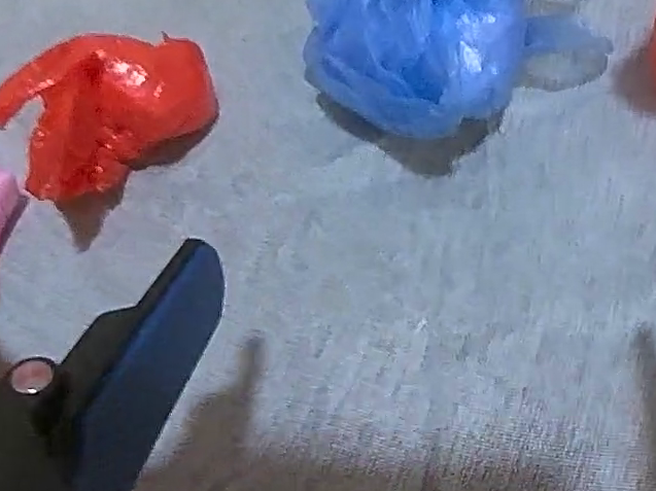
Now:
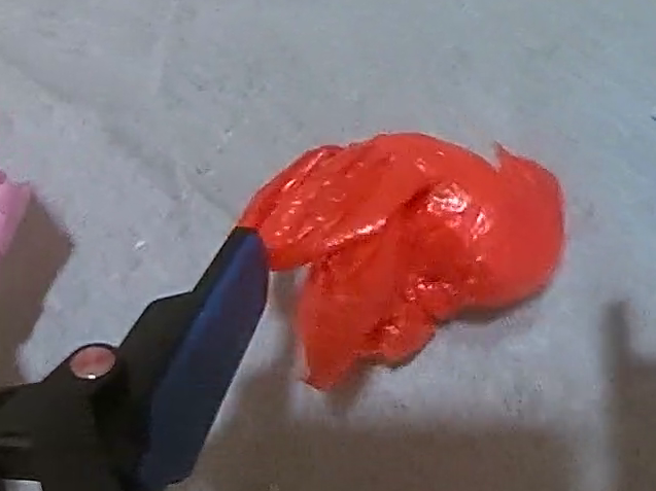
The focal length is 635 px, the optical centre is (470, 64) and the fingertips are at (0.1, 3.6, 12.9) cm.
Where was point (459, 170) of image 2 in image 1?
[127, 50]
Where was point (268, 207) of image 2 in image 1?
[1, 89]
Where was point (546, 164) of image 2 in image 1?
[199, 43]
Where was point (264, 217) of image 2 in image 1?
out of view
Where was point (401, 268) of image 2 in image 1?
[91, 121]
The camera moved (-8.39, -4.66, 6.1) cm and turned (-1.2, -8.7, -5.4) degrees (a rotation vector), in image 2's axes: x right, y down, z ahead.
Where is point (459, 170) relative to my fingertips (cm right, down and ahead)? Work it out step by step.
Same point in image 1: (127, 50)
Lens distortion: too large to triangulate
Depth by eye ≈ 14.6 cm
Right of the camera = (x - centre x) × depth / focal length = (459 - 470) × 14.6 / 635 = -0.3 cm
Down from the camera = (y - centre y) × depth / focal length = (170 - 64) × 14.6 / 635 = 2.4 cm
From the fingertips = (right, down, depth) - fingertips = (-0.3, 2.4, 14.6) - (0.1, 3.6, 12.9) = (-0.4, -1.2, 1.7) cm
Would closing now pinch that exact spot? no
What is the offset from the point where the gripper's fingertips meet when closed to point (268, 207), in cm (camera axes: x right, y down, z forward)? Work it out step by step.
Same point in image 1: (1, 89)
Lens distortion: too large to triangulate
Depth by eye ≈ 13.7 cm
Right of the camera ≈ -4.6 cm
Down from the camera ≈ 3.3 cm
From the fingertips = (right, down, depth) - fingertips = (-4.6, 3.3, 13.7) - (0.1, 3.6, 12.9) = (-4.7, -0.3, 0.8) cm
Would closing now pinch that exact spot? maybe
